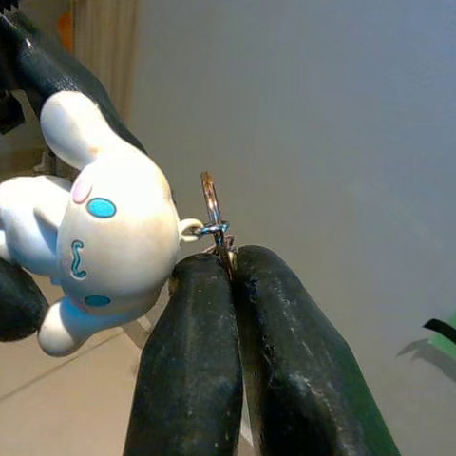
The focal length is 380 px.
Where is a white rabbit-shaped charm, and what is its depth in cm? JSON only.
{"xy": [100, 237], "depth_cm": 8.1}
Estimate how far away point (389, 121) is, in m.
0.426
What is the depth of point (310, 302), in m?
0.070
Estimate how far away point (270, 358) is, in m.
0.061
